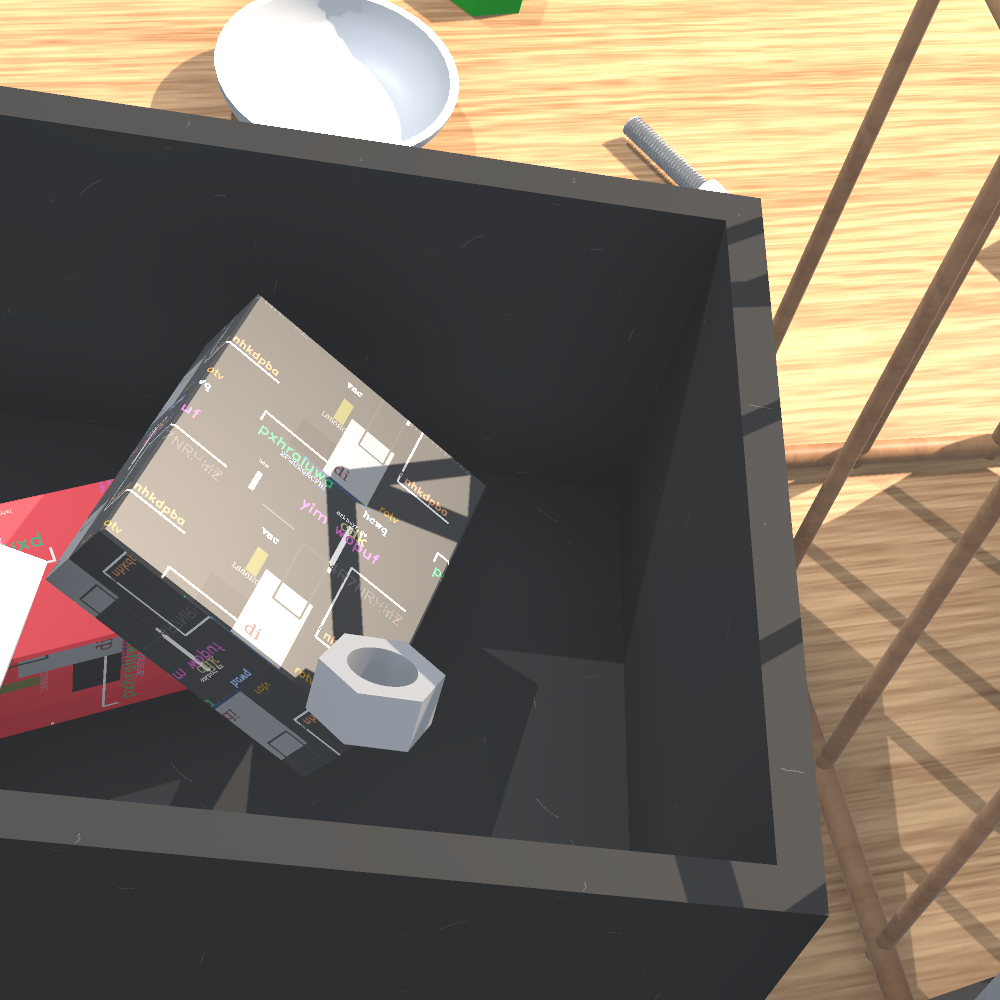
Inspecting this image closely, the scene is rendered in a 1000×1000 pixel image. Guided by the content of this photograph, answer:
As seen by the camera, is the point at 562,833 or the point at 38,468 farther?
the point at 38,468

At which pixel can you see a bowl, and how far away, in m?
[337, 70], 0.678 m

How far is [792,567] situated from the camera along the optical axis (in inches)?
17.27

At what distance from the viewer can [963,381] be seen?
652 millimetres

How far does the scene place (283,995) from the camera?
1.393ft

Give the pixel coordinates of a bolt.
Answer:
(667, 157)

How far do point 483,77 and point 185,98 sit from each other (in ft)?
0.351

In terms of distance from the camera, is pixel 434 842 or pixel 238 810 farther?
pixel 238 810

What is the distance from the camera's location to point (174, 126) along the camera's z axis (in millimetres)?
484

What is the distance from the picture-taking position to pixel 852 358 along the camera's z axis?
648 mm

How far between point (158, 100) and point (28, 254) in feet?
0.527

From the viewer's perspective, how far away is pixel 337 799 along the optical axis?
1.688 feet

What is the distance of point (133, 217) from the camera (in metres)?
0.502

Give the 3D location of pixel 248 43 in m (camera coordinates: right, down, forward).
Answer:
(-0.085, -0.155, 0.665)

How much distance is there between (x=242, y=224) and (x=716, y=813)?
0.192 metres

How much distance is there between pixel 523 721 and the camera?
1.769ft

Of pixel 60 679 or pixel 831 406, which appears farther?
pixel 831 406

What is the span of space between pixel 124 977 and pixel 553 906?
0.321ft

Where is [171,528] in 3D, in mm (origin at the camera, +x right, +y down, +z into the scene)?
(-75, 7, 447)
